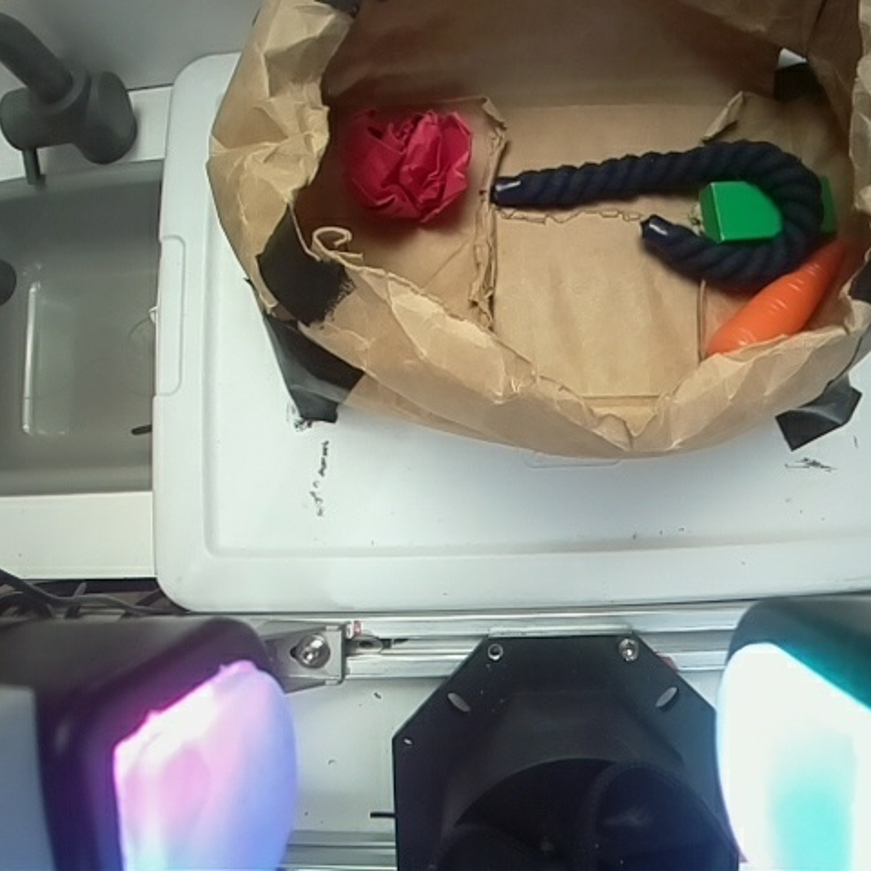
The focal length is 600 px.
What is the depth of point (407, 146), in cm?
25.8
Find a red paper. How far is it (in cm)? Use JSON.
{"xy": [409, 160], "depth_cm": 26.0}
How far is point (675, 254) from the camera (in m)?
0.275
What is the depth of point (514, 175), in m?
0.297
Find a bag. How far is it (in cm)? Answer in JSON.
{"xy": [530, 391], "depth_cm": 16.2}
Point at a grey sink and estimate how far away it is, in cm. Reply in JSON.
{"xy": [40, 325], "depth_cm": 38.7}
